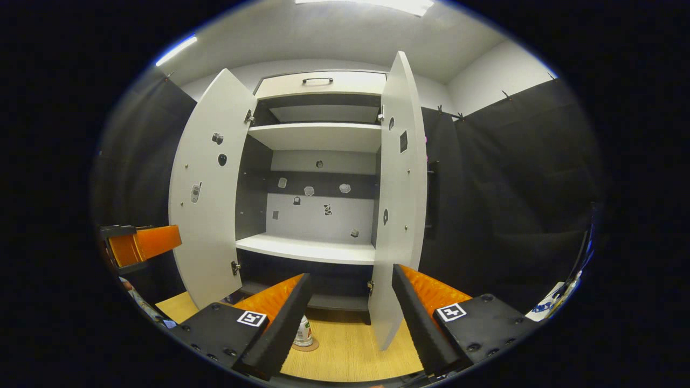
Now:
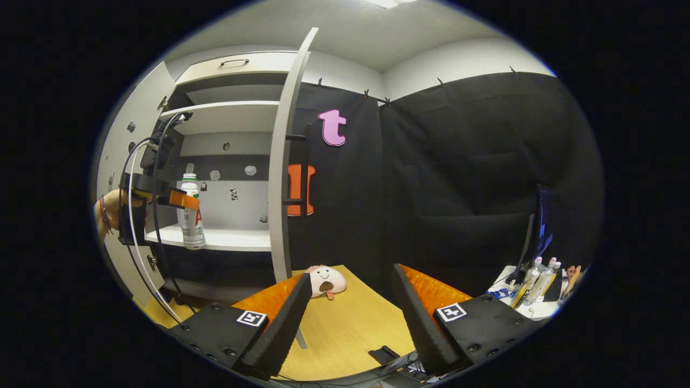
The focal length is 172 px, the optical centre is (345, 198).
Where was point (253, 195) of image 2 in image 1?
[346, 211]
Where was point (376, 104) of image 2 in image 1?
[451, 120]
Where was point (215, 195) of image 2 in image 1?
[308, 209]
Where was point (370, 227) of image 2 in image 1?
[450, 244]
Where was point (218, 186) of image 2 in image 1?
[311, 201]
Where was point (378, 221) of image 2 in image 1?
[457, 239]
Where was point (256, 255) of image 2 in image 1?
[345, 267]
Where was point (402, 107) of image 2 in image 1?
[476, 123]
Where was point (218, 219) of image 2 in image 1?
[310, 232]
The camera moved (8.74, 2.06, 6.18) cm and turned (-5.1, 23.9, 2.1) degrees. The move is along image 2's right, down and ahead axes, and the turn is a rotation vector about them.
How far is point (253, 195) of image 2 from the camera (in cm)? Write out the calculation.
Same point in image 1: (346, 211)
Lens distortion: too large to triangulate
Depth ≈ 65.8 cm
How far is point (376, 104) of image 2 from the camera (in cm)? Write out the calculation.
Same point in image 1: (451, 120)
Lens distortion: too large to triangulate
Depth ≈ 120.1 cm
